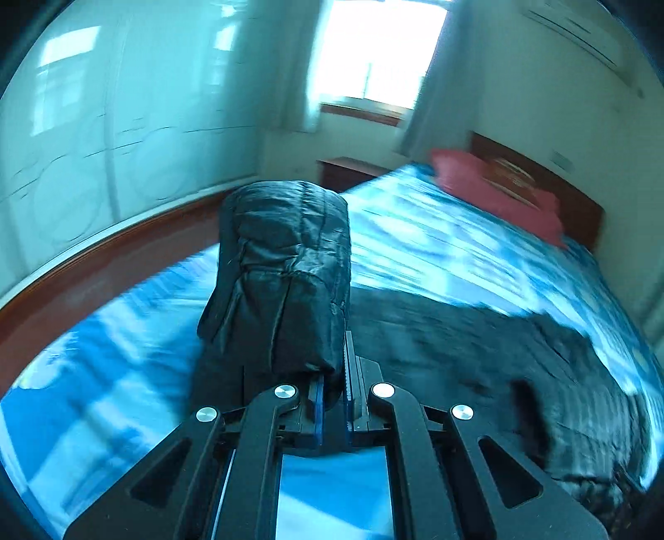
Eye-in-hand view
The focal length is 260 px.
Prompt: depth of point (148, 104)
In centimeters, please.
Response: 93.2 centimeters

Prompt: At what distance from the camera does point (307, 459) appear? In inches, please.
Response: 6.4 inches

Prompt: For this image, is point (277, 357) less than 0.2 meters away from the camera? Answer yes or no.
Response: Yes

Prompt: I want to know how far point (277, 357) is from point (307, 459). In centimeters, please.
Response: 13.6 centimeters

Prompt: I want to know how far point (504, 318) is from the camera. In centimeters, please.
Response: 32.3 centimeters

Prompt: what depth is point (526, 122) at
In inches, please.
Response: 41.8 inches

